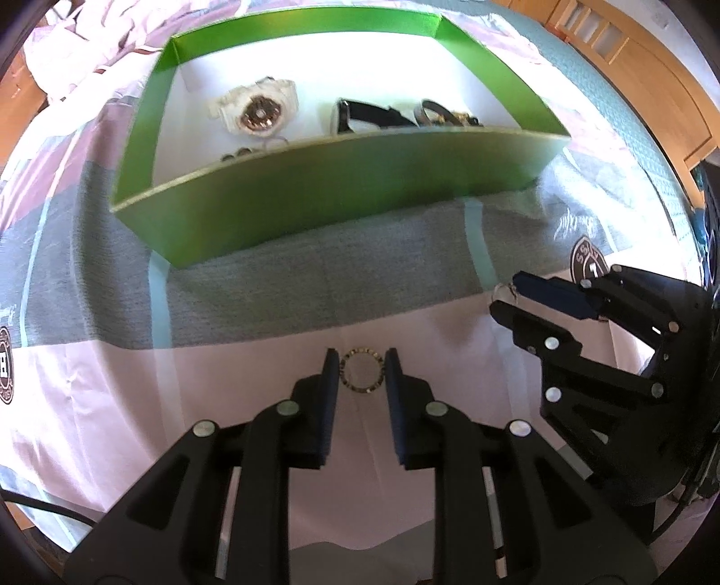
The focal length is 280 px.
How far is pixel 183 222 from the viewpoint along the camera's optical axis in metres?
0.106

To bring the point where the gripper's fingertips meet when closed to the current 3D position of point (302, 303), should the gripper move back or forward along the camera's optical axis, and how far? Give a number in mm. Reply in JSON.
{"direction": "forward", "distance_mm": 19}

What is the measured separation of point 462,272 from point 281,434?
0.471 feet

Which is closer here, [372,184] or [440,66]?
[372,184]

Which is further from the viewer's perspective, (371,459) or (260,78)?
(260,78)

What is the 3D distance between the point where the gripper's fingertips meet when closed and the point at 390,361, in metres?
0.023

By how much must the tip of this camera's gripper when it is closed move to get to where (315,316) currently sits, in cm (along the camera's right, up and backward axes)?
(-2.4, 1.9, -1.8)

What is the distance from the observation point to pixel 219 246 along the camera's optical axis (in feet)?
0.458

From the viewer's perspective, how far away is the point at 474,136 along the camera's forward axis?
0.379 feet

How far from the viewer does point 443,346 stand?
15.4cm

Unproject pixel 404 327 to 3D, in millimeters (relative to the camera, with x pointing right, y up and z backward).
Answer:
(25, -23, -154)

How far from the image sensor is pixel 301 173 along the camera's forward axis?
4.27 inches

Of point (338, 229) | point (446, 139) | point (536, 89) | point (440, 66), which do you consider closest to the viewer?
point (446, 139)

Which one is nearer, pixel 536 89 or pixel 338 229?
pixel 338 229

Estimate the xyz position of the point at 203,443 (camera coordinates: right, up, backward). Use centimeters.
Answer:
(-4.4, -4.4, -6.0)

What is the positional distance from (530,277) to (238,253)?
175 millimetres

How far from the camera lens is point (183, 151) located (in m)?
0.167

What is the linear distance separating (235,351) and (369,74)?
273 millimetres

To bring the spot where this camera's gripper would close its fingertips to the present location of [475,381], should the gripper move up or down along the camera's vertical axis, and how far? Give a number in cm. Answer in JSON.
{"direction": "down", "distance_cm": 2.3}

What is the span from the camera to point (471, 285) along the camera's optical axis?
0.168 metres

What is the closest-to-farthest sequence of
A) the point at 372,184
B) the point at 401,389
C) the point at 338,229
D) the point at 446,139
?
the point at 401,389, the point at 446,139, the point at 372,184, the point at 338,229

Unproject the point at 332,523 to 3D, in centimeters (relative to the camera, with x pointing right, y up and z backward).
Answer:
(-1.6, -13.4, -11.4)

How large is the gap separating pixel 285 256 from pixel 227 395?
0.085 metres

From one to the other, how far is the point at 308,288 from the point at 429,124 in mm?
145

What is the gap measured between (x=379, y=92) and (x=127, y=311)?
10.66 inches

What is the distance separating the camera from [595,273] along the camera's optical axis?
0.629 feet

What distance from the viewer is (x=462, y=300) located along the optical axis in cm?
16.4
